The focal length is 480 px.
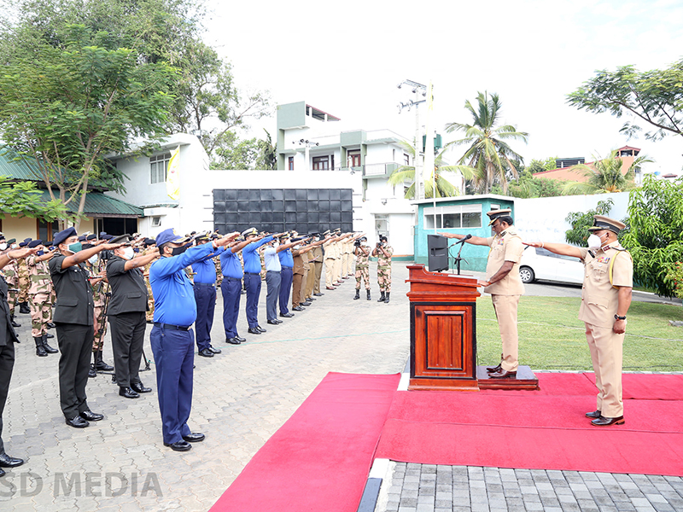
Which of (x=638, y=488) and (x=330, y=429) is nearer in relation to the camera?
(x=638, y=488)

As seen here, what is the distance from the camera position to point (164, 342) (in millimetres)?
4316

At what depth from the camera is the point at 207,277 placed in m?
8.14

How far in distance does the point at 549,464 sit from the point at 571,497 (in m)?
0.44

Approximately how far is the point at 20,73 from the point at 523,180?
35030mm

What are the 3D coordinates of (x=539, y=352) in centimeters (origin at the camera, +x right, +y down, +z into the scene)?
(312, 151, 748)

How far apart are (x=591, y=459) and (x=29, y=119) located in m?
19.1

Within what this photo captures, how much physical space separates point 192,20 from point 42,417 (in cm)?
2951

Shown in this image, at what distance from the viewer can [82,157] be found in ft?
62.8

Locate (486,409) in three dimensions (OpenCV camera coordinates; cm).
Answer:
(148, 156, 486)

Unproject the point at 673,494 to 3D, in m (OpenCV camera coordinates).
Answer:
(2.29, 1.65, 3.29)

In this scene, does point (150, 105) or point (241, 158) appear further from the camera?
point (241, 158)

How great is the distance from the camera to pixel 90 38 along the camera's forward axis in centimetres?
1792

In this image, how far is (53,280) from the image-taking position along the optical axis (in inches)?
210

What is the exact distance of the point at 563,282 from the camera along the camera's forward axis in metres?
17.5

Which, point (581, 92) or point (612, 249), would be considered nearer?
point (612, 249)

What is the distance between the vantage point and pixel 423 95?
21.2 meters

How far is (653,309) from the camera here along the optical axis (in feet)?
40.5

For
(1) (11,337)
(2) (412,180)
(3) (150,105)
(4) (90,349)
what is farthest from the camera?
(2) (412,180)

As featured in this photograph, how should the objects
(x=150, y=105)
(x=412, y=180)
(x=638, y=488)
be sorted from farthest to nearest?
(x=412, y=180) → (x=150, y=105) → (x=638, y=488)

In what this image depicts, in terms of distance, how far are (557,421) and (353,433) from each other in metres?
1.93

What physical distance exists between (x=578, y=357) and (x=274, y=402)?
4.54m

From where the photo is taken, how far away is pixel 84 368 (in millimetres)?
5052
